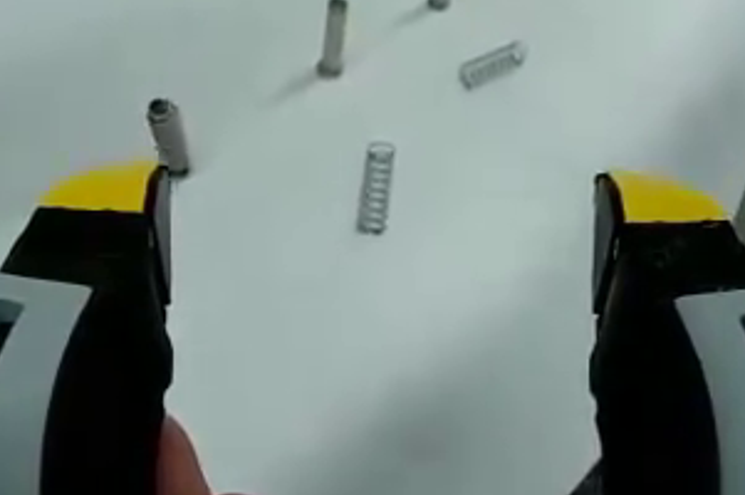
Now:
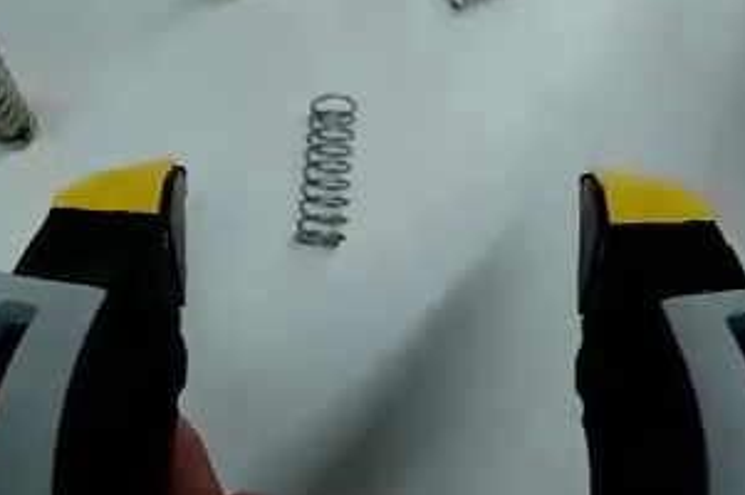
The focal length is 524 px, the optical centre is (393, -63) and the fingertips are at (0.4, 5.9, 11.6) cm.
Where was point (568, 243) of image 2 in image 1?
[578, 251]
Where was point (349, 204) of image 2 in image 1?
[391, 208]
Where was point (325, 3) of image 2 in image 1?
[378, 87]
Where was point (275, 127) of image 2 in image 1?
[344, 168]
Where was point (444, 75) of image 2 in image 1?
[463, 136]
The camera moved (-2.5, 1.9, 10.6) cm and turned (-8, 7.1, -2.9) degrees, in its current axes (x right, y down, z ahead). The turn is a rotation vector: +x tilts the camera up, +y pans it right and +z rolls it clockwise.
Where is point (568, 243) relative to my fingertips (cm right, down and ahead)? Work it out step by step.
In image 1: (578, 251)
Lens distortion: noticeable, but triangulation still works here
With the camera's turn undone = (578, 251) rotated by (8, -7.1, 2.9) degrees = (485, 157)
Parallax in y = 157 - 243 = -86 px
Pixels from centre = 157 - (-63) = 220 px
Depth = (focal length × move down - pixels from centre × move ahead) / parallax = (524 × 1.9 - 220 × 10.6) / (-86) = (995.6 - 2332) / (-86) = -1336.4 / (-86) = 15.5 cm
Right of the camera ≈ 6.2 cm
Down from the camera ≈ 10.8 cm
Offset = (right, down, depth) - fingertips = (6.2, 10.8, 15.5) - (0.4, 5.9, 11.6) = (5.8, 4.9, 3.9) cm
Between the fingers? no
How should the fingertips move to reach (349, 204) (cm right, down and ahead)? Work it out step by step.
In image 1: (391, 208)
Lens distortion: too large to triangulate
Depth ≈ 15.5 cm
Right of the camera ≈ -1.4 cm
Down from the camera ≈ 8.7 cm
Offset = (right, down, depth) - fingertips = (-1.4, 8.7, 15.5) - (0.4, 5.9, 11.6) = (-1.8, 2.8, 3.9) cm
Between the fingers? no
